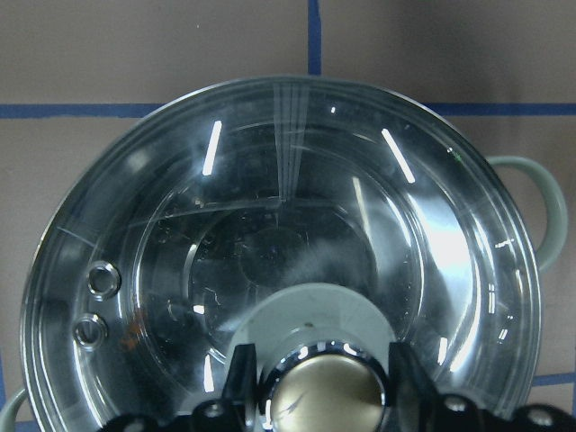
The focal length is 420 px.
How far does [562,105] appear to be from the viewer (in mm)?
340

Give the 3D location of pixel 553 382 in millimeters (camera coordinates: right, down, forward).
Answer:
(235, 150, 371)

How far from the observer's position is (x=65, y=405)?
0.188 metres

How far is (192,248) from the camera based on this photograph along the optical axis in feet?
0.719

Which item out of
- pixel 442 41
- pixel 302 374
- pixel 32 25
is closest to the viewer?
pixel 302 374

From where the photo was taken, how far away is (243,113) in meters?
0.193

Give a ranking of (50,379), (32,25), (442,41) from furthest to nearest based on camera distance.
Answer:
(442,41) > (32,25) > (50,379)

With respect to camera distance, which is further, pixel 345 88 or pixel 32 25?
pixel 32 25

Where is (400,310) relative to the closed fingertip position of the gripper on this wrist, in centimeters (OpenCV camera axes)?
(4.8, -0.5, 7.1)

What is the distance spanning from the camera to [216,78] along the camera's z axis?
305mm

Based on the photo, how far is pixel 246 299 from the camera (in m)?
0.225

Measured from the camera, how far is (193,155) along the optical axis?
0.198 metres

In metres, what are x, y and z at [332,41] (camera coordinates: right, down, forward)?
(0.030, -0.130, 0.312)

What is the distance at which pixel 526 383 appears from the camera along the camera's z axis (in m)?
0.209

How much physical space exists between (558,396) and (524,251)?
0.258 meters

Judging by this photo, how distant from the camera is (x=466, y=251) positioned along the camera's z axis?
21.3 centimetres

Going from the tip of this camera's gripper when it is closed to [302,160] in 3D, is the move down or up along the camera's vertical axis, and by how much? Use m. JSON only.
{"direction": "up", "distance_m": 0.086}

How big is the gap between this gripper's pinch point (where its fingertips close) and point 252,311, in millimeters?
37

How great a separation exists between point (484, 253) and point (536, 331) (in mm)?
47

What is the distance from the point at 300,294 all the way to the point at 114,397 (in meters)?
0.108

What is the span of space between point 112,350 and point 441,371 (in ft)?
0.556

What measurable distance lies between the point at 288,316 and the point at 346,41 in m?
0.228

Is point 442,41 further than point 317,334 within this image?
Yes

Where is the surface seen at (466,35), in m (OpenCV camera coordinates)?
(0.136, -0.140, 0.323)

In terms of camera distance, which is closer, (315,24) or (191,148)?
(191,148)

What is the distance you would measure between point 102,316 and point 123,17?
0.212 meters

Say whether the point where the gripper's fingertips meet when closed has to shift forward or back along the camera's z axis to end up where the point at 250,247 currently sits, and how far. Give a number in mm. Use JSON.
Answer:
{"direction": "forward", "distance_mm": 62}
